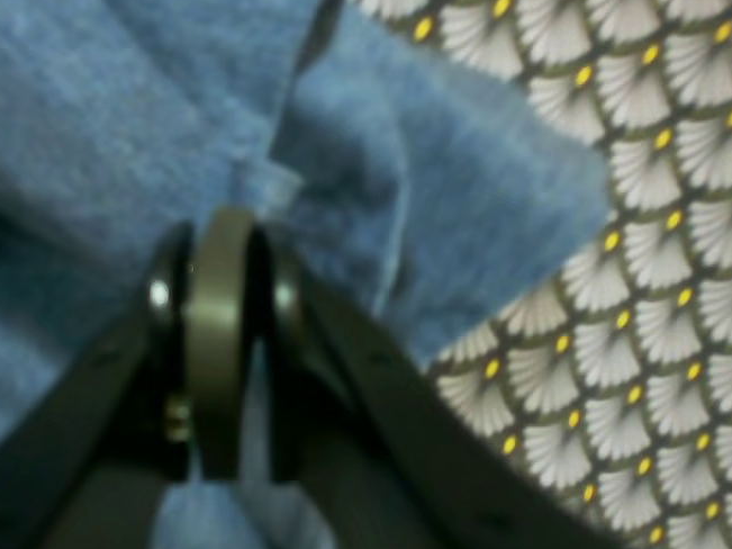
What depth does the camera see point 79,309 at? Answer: 14.9cm
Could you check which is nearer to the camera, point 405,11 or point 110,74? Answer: point 110,74
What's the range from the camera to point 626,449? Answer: 24.7cm
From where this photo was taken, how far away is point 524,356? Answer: 22.6cm
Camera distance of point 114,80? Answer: 12.8cm
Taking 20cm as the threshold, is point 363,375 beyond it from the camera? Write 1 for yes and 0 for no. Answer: 0
